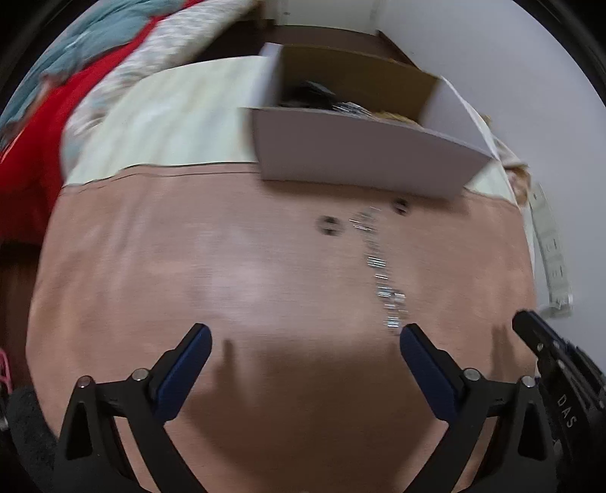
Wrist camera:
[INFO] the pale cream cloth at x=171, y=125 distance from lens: 18.7 cm
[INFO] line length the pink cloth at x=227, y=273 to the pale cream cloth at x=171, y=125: 18.0 cm
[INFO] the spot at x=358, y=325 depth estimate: 14.4 cm
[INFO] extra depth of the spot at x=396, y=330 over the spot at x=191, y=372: 6.2 cm
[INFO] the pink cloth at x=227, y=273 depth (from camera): 14.7 cm
